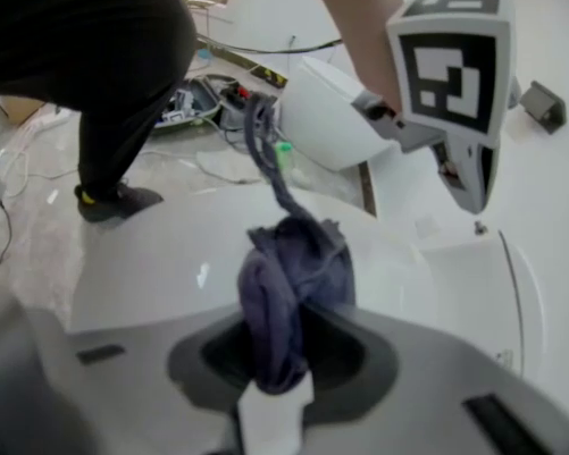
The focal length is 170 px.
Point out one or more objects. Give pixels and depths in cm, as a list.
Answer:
- cloth (291, 277): 10.2 cm

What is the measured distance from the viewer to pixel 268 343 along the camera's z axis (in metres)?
0.09

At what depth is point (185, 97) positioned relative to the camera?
21.03 inches

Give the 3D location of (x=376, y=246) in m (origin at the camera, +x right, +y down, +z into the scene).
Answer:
(0.133, 0.029, 0.233)

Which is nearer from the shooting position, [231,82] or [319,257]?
[319,257]

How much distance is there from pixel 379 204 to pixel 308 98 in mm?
720

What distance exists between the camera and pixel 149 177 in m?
0.53

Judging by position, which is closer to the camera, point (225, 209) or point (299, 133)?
point (225, 209)

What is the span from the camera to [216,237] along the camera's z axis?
14.3 cm

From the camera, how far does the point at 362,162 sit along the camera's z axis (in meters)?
1.22

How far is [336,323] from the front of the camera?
74mm

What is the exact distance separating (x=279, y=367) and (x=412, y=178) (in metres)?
1.06

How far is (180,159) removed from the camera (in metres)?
0.61

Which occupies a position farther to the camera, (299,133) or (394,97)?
(299,133)

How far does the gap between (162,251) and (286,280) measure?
101 mm

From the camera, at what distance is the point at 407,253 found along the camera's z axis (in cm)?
24.9

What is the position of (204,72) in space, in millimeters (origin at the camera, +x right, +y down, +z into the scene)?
(-580, -1129, 908)

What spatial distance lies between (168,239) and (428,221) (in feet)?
3.01
